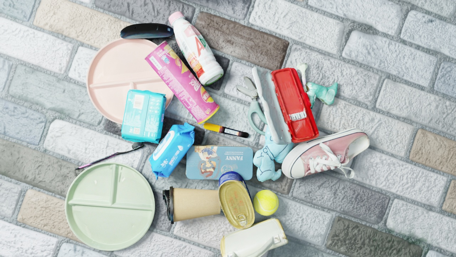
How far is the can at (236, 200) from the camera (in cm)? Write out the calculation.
Endpoints: (227, 171), (243, 229)
Physical size: about 14.7 cm
Size in the image = sqrt((243 - 227)^2 + (229 - 171)^2) = 60 px
Focal length: about 330 px
Distance = focal length * physical size / size in the image = 330 * 14.7 / 60 = 80.8 cm
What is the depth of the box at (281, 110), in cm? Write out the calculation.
Endpoints: (275, 70), (297, 142)
Physical size: about 19.0 cm
Size in the image = sqrt((297 - 275)^2 + (142 - 70)^2) = 75 px
Distance = focal length * physical size / size in the image = 330 * 19.0 / 75 = 83.6 cm
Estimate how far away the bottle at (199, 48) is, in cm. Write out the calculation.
Endpoints: (173, 12), (215, 81)
Physical size: about 20.8 cm
Size in the image = sqrt((215 - 173)^2 + (81 - 12)^2) = 81 px
Distance = focal length * physical size / size in the image = 330 * 20.8 / 81 = 84.7 cm
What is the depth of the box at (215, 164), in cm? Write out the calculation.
Endpoints: (186, 162), (252, 163)
Physical size: about 17.2 cm
Size in the image = sqrt((252 - 186)^2 + (163 - 162)^2) = 66 px
Distance = focal length * physical size / size in the image = 330 * 17.2 / 66 = 86.0 cm
